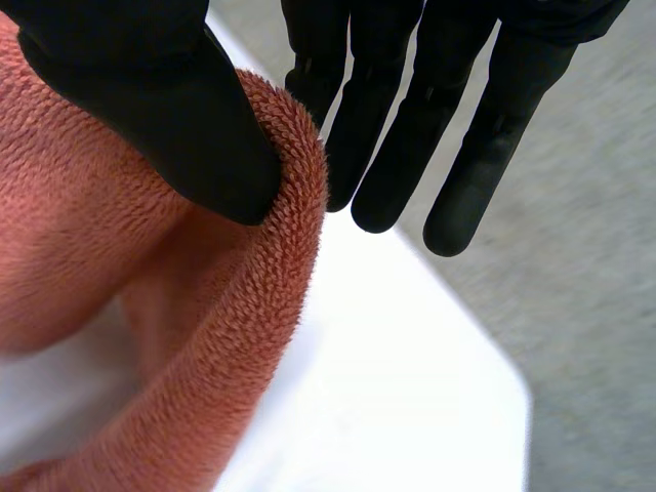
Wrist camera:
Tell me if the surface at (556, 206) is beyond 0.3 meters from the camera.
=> Yes.
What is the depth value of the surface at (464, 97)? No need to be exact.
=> About 0.60 meters from the camera.
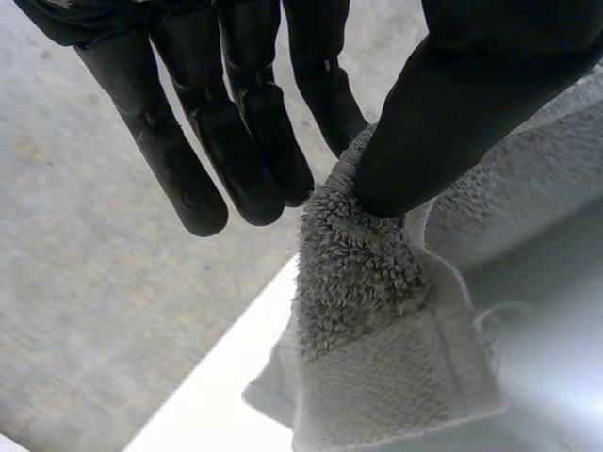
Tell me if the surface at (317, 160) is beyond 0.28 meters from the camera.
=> Yes.
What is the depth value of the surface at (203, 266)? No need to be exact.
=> About 0.62 meters from the camera.
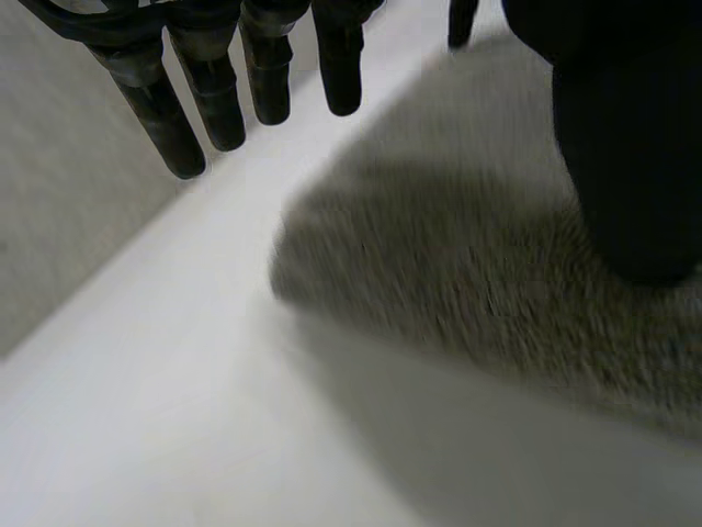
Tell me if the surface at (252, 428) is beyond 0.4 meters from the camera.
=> No.
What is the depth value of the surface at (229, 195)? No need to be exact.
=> About 0.48 meters from the camera.
